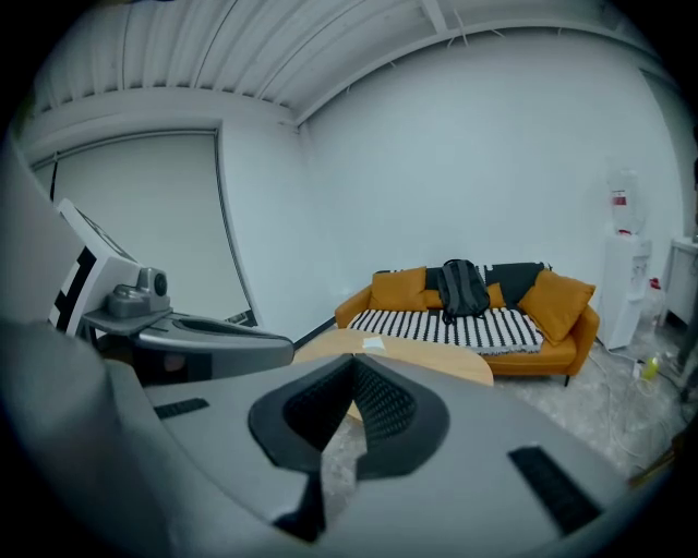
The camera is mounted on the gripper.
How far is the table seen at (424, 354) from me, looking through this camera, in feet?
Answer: 2.3
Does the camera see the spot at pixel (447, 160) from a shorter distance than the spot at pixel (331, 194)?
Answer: Yes.
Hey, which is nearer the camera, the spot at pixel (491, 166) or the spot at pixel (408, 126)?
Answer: spot at pixel (491, 166)
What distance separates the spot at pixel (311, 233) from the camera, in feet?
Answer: 6.2
